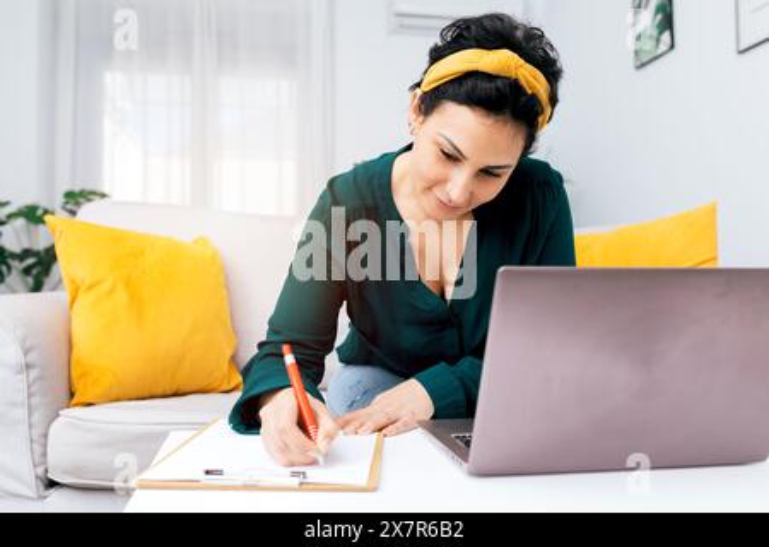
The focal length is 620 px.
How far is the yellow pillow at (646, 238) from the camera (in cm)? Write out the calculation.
Endpoints: (574, 238), (718, 235)
True size ≈ 32.2 cm
Size in pixels = √((718 - 574)² + (238 - 235)²) = 144 px
Depth = focal length × true size / size in pixels = 620 × 32.2 / 144 = 138.6 cm
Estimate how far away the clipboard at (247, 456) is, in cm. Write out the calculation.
Endpoints: (137, 476), (379, 480)
True size ≈ 18.3 cm
Size in pixels = √((379 - 137)² + (480 - 476)²) = 242 px
Depth = focal length × true size / size in pixels = 620 × 18.3 / 242 = 46.9 cm
